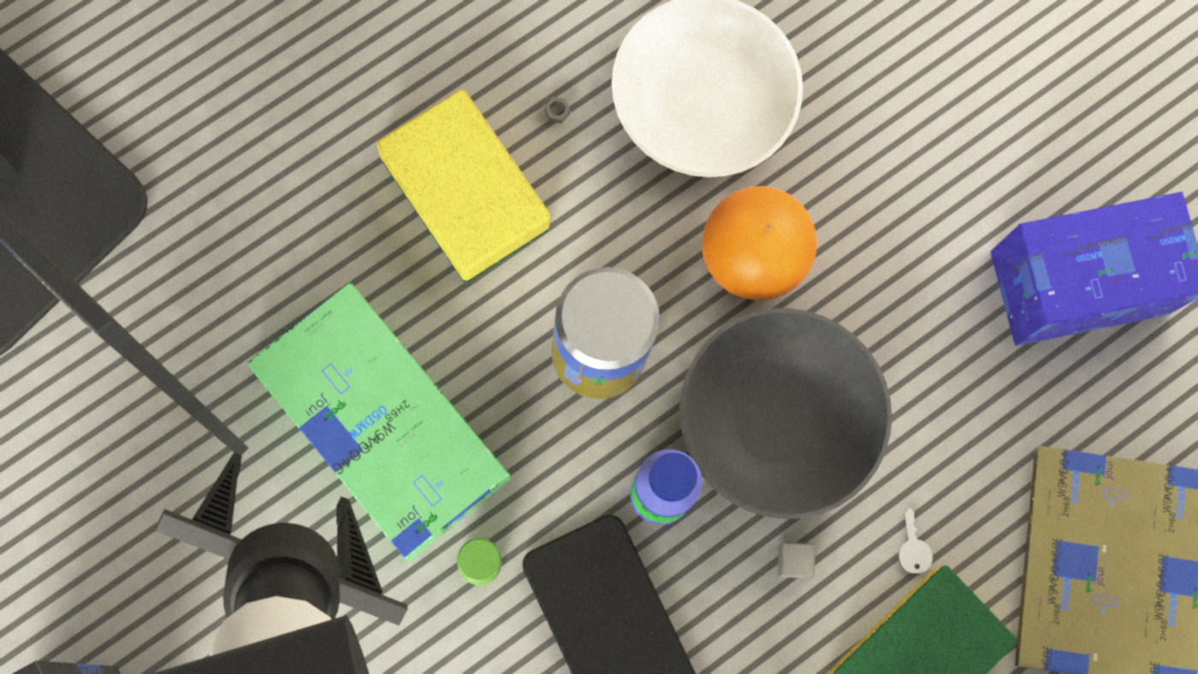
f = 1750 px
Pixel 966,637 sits 45.8 inches from the camera.
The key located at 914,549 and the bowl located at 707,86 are 14.2 inches apart.
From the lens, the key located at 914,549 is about 47.2 inches away.
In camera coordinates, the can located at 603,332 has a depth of 43.3 inches.
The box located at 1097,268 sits 46.1 inches from the camera.
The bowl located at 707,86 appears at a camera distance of 49.6 inches.
